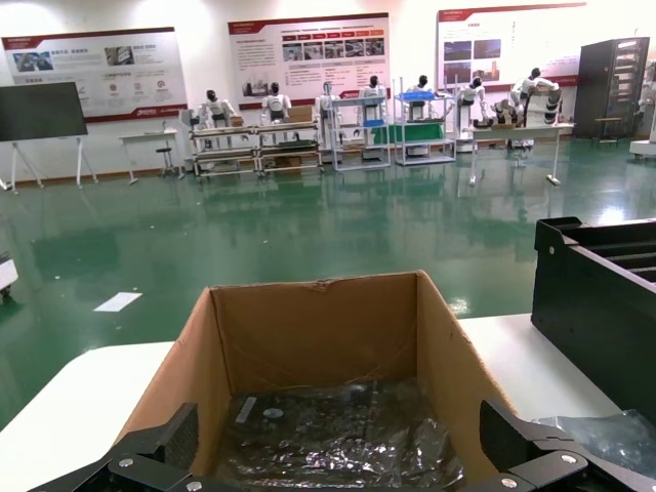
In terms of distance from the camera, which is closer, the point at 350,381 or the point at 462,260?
the point at 350,381

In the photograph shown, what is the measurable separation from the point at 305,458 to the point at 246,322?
156mm

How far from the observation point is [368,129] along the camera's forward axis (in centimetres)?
641.8

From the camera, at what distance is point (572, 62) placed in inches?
264.64

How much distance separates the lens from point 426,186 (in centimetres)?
519.8

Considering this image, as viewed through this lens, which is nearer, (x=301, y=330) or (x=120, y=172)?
(x=301, y=330)

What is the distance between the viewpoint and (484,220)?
3793 mm

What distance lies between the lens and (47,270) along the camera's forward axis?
3.418 metres

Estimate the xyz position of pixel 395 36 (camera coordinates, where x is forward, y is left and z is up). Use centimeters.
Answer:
(670.7, -117.2, 348.5)

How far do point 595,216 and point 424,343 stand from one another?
3900mm

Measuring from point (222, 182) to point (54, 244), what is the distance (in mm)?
2624

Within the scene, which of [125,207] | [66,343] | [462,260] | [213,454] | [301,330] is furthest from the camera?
[125,207]

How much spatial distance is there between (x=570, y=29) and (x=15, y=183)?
9.447 m

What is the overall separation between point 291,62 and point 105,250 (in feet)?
14.863

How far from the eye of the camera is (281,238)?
375.8 centimetres

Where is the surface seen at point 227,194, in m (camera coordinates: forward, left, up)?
(5.487, 1.339, 0.679)

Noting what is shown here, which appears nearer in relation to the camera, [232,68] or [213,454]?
[213,454]

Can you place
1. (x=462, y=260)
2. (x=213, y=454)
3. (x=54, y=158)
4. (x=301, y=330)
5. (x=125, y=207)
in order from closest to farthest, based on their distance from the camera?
1. (x=213, y=454)
2. (x=301, y=330)
3. (x=462, y=260)
4. (x=125, y=207)
5. (x=54, y=158)

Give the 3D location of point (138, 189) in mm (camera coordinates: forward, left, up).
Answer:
(6192, 2882, 850)

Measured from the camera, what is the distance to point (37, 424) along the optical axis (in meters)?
0.476

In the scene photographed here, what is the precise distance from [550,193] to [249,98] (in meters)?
4.868

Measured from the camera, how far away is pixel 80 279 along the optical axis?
3.209m

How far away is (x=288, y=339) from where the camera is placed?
464 millimetres
